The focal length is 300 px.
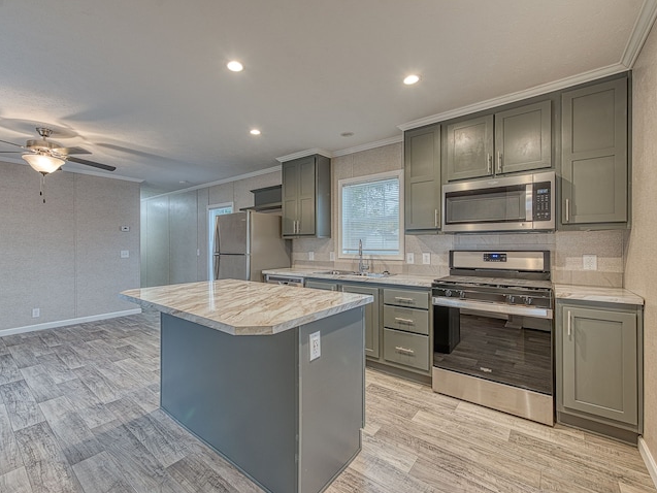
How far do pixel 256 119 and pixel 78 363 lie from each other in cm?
330

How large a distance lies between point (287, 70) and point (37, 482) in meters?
2.95

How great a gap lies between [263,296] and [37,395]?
2.44 meters

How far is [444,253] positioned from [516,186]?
977 millimetres

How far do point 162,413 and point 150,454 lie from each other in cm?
51

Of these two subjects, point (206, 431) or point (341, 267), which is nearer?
point (206, 431)

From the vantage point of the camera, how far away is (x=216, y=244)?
15.1 ft

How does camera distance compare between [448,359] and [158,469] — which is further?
[448,359]

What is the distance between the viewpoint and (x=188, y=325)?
6.96 feet

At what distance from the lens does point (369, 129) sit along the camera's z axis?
332cm

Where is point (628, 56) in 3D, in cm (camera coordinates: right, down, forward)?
(198, -126, 199)

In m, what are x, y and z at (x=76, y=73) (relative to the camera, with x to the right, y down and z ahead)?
(-1.86, -1.27, 2.21)

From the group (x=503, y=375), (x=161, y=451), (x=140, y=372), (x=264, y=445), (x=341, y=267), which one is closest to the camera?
(x=264, y=445)

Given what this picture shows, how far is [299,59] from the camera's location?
2.06 metres

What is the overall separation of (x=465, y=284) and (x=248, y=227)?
283 cm

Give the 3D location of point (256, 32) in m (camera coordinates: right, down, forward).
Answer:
(-0.43, -1.28, 1.80)

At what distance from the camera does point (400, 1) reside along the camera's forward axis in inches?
62.0

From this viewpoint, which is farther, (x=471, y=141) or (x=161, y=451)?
(x=471, y=141)

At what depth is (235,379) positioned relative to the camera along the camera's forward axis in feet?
5.81

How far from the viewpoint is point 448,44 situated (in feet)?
6.27

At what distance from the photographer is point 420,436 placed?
2.03 m

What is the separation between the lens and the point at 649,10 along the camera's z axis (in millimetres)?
1601

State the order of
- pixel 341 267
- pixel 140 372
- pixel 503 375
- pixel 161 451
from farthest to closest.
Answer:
1. pixel 341 267
2. pixel 140 372
3. pixel 503 375
4. pixel 161 451
